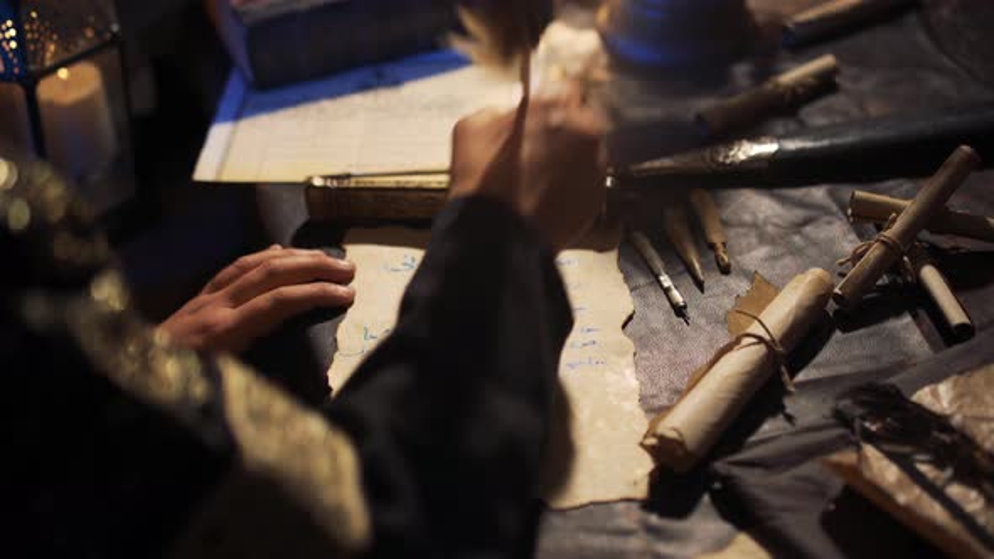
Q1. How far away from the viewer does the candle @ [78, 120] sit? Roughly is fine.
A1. About 138 cm

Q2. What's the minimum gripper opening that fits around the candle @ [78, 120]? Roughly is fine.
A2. About 7 cm

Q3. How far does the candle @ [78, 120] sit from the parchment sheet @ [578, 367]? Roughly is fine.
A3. About 66 cm

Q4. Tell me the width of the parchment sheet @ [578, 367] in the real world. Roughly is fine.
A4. About 21 cm

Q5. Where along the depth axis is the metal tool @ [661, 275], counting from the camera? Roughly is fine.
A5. About 107 cm

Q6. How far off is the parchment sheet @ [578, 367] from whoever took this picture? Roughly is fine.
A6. About 101 cm

